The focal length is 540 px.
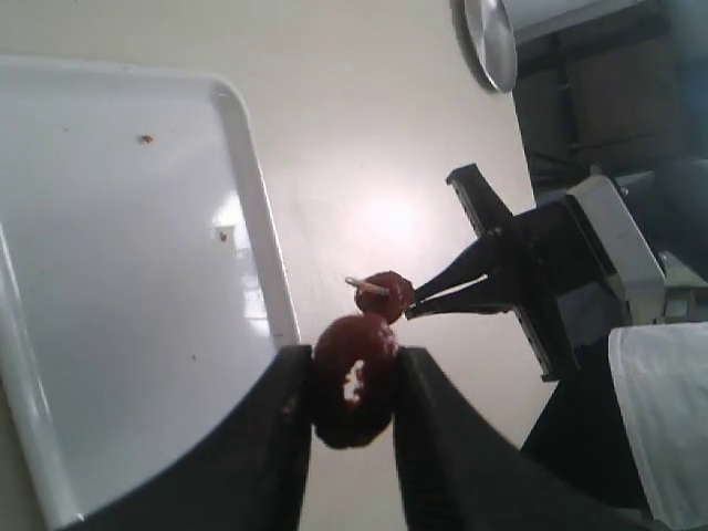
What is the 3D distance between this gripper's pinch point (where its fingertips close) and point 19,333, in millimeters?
216

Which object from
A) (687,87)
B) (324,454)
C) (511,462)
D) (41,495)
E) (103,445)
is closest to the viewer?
(511,462)

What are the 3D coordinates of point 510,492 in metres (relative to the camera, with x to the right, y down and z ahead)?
(0.019, 0.030, 0.066)

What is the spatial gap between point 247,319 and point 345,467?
0.524 feet

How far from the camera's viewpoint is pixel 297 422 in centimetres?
9.7

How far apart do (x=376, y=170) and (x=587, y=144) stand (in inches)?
136.83

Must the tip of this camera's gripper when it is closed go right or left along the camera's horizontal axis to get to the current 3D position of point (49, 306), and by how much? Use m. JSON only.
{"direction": "left", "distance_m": 0.154}

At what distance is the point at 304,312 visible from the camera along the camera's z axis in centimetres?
43.2

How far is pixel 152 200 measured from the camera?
0.332m

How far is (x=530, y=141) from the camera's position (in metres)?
3.270

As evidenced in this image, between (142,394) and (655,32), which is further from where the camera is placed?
(655,32)

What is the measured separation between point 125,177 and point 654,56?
3762 mm

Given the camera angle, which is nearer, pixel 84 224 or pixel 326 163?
pixel 84 224

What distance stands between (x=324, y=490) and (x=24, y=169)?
1.006 feet

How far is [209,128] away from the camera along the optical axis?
376mm

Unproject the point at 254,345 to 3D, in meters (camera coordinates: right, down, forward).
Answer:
(-0.069, 0.074, 0.384)

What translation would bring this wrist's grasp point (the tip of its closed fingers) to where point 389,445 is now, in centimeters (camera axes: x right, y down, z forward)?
(3.3, 15.5, 37.9)

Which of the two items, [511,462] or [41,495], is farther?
[41,495]

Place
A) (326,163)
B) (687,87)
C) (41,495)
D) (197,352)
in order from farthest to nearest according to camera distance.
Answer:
(687,87) > (326,163) > (197,352) > (41,495)

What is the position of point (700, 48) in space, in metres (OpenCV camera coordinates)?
(2.037, -1.125, 3.210)

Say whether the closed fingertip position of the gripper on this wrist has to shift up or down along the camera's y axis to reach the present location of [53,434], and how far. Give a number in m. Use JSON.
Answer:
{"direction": "down", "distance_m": 0.063}

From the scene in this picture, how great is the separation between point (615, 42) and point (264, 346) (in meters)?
2.614

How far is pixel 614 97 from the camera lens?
3.492 meters

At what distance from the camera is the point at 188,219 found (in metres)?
0.352

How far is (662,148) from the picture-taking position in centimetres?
339.2

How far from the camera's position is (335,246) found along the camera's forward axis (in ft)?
1.559

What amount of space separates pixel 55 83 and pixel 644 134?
12.342 feet
